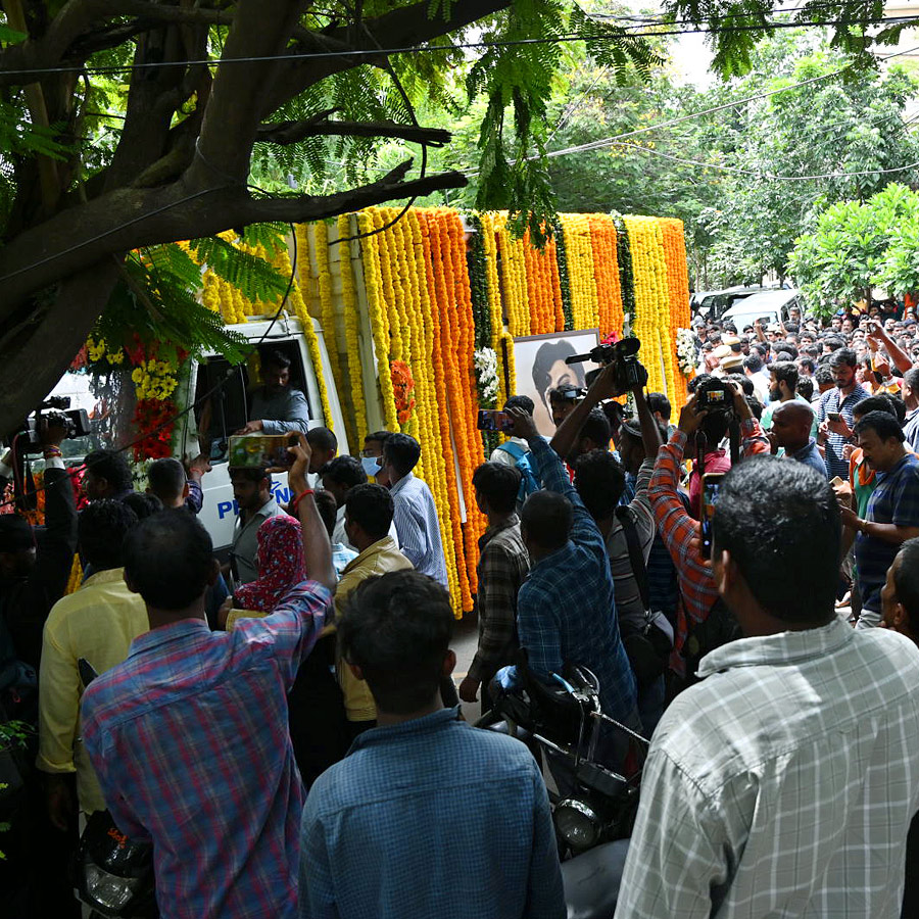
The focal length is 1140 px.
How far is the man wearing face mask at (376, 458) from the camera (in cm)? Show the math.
Opposite edges: (383, 430), (370, 480)
Real size ≈ 35.0 cm
Apparent size = √((383 − 370)² + (480 − 430)²) = 52 px
Distance from the camera = focal length × real size / apparent size = 1140 × 35.0 / 52 = 767.3 cm
